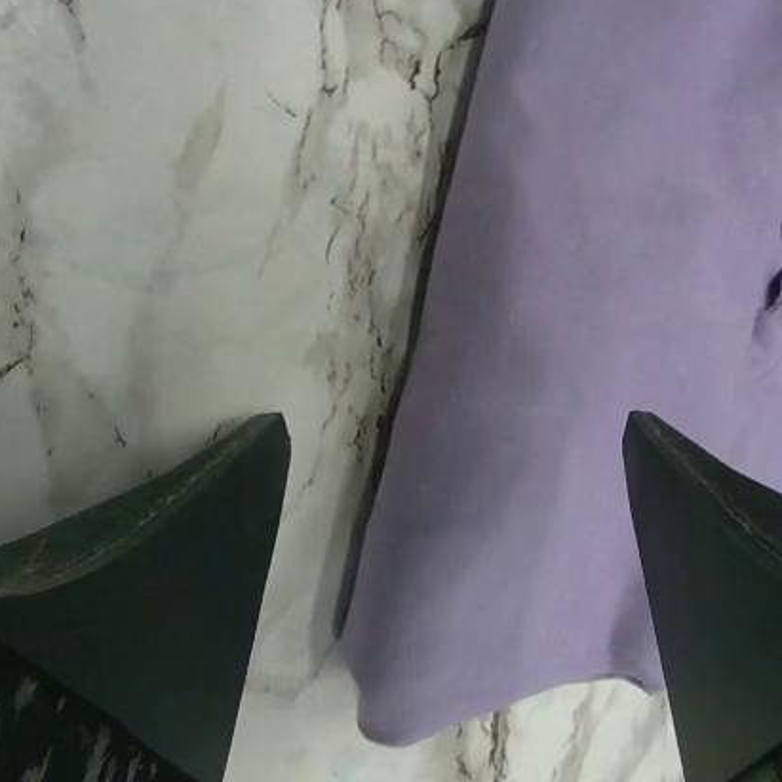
> From the fingertips, how far forward (along the gripper axis) is the cloth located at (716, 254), in mm?
The forward distance from the fingertips along the tool axis to the cloth is 72 mm.
> State whether the cloth appears left or right of the gripper.
To reach the cloth, the hand has to go right.
